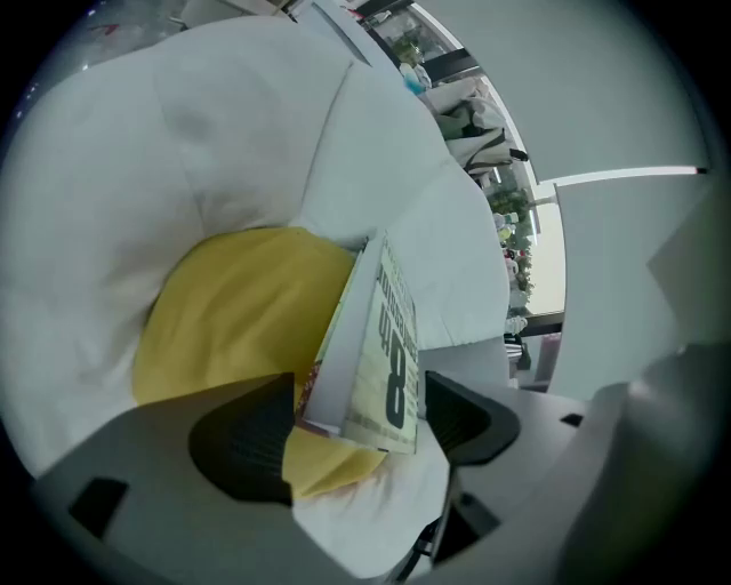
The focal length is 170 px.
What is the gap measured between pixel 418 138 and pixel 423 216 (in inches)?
5.96

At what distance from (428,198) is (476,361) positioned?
0.403 m

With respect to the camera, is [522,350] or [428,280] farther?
[522,350]

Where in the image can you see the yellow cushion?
[230,314]

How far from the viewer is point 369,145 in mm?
220

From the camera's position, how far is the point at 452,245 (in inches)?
14.05

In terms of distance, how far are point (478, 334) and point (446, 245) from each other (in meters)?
0.243

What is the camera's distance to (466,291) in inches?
14.97

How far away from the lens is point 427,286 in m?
0.370

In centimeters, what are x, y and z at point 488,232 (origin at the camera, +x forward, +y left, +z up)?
(37.7, -31.1, 14.7)

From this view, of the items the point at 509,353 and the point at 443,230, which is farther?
the point at 509,353

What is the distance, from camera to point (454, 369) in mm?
364

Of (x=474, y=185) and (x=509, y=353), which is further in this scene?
(x=509, y=353)

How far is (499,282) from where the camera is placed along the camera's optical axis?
40.3 centimetres

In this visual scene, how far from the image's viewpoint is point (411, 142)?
0.247m

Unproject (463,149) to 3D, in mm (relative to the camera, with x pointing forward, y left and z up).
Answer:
(496, -365, 535)

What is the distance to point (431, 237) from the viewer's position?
345 millimetres

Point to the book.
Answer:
(383,355)

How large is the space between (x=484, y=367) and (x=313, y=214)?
50.9cm
